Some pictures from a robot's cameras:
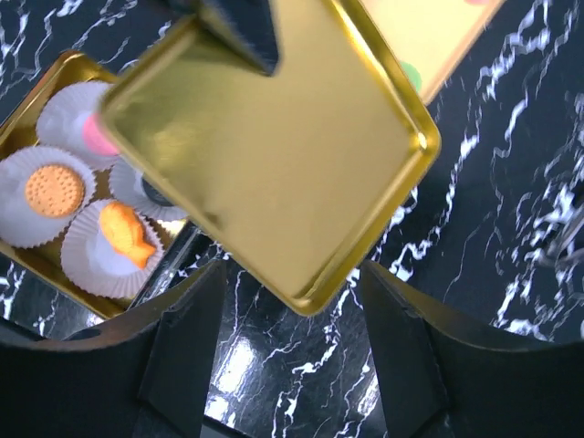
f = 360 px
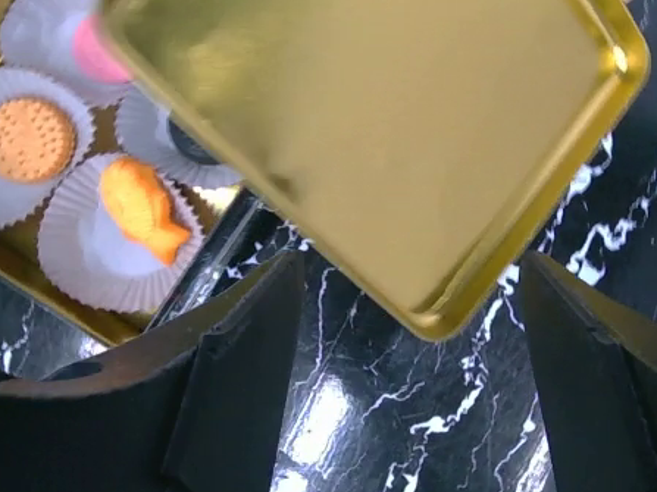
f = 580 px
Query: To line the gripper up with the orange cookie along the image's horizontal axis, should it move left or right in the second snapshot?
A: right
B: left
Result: B
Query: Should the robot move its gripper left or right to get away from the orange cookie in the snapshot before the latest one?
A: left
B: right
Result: B
